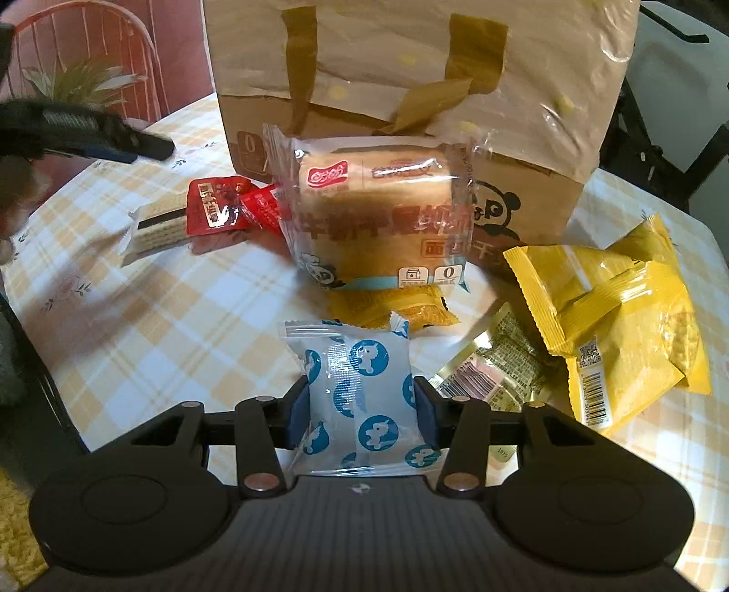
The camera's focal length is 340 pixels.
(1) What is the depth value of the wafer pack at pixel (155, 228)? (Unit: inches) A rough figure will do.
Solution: The camera is 9 inches from the wafer pack at pixel (155, 228).
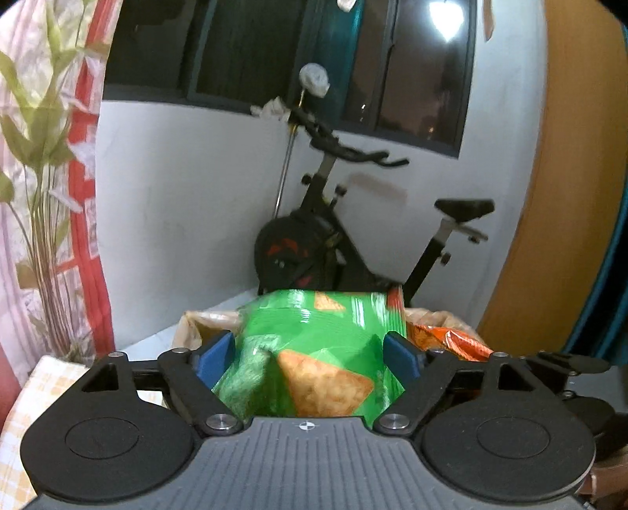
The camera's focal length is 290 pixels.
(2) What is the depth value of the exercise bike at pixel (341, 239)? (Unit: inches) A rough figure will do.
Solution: The camera is 50 inches from the exercise bike at pixel (341, 239).
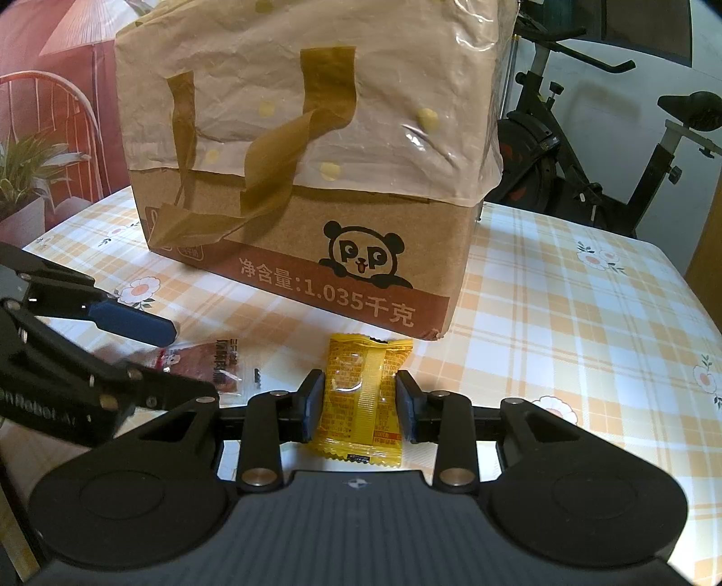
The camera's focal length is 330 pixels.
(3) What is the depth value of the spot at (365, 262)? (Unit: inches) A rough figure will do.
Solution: The camera is 7 inches from the spot at (365, 262).
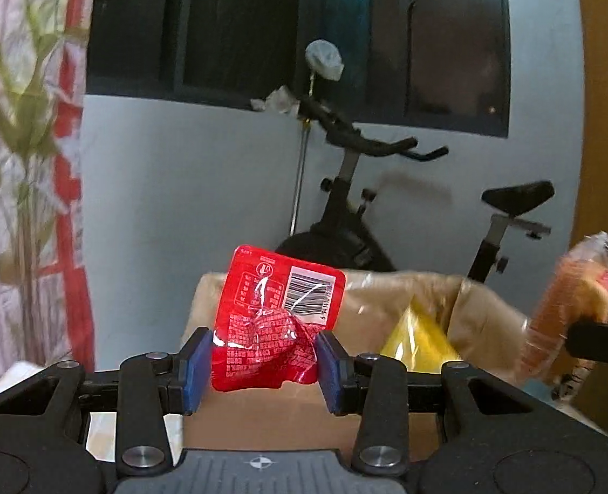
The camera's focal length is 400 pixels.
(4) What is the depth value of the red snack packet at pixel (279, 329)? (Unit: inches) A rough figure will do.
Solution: The camera is 6 inches from the red snack packet at pixel (279, 329).
